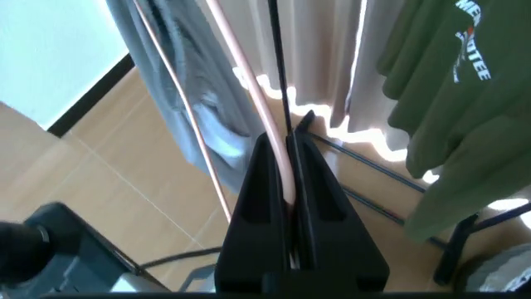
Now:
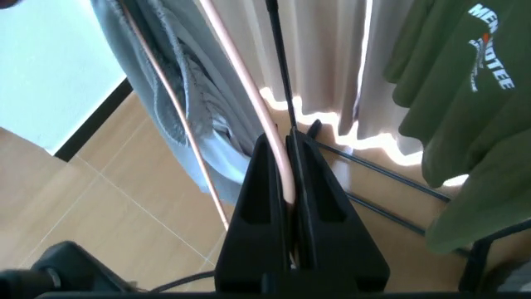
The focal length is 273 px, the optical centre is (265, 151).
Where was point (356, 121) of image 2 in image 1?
[347, 114]
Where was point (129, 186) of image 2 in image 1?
[121, 165]
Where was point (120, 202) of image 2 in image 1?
[112, 180]
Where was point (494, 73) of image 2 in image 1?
[474, 64]
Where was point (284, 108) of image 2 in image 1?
[279, 97]
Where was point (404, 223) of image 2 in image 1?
[387, 214]
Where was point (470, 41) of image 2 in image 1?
[456, 34]
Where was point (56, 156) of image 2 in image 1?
[49, 131]
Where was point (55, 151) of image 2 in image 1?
[48, 126]
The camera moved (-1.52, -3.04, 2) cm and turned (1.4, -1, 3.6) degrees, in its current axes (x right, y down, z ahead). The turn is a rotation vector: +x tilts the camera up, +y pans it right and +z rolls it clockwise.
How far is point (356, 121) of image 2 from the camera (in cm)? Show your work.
In image 1: (347, 114)
Lens distortion: small
With the camera's turn undone = (347, 114) rotated by (-1.4, 1, -3.6) degrees = (350, 115)
Disparity in x = 350 - 356 = -6 px, too small to triangulate
Depth ≈ 110.5 cm
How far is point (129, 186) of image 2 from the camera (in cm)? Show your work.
In image 1: (121, 165)
Lens distortion: small
With the camera's turn undone = (121, 165) rotated by (-1.4, 1, -3.6) degrees = (128, 180)
Disparity in y = 180 - 186 = -6 px, too small to triangulate
Depth ≈ 158.1 cm
